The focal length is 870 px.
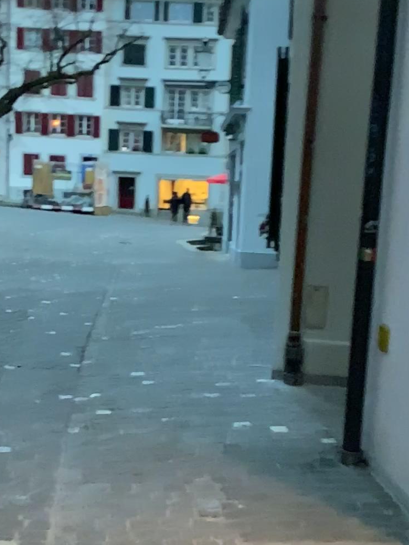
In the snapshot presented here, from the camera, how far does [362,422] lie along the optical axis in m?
4.34

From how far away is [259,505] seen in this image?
12.0 ft

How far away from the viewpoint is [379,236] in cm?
437

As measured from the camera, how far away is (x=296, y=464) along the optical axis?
4.24 meters

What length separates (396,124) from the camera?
4.24 metres

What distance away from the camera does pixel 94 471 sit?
3955mm

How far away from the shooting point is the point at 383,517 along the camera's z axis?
3597 millimetres
